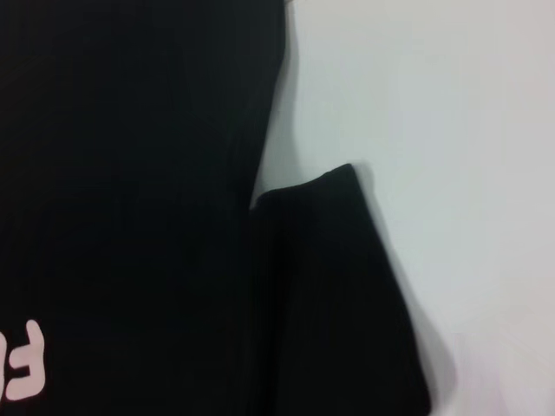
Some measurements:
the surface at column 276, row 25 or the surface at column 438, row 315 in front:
the surface at column 438, row 315
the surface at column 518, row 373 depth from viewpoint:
21 centimetres
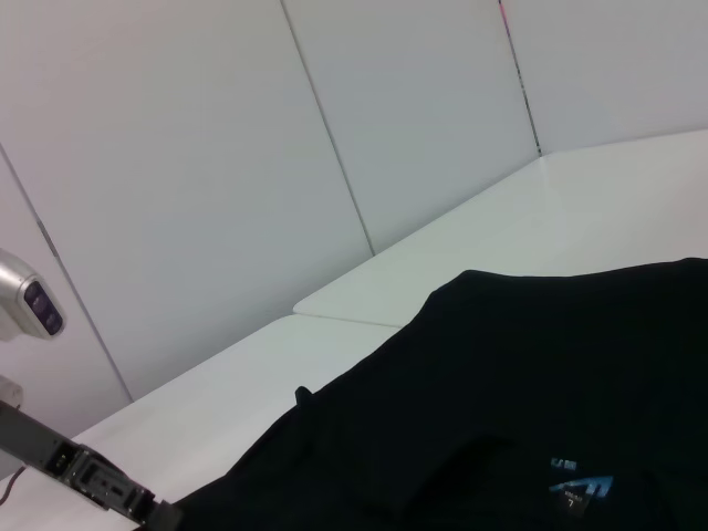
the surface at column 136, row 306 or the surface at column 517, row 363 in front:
the surface at column 517, row 363
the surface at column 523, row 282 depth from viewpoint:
65 centimetres
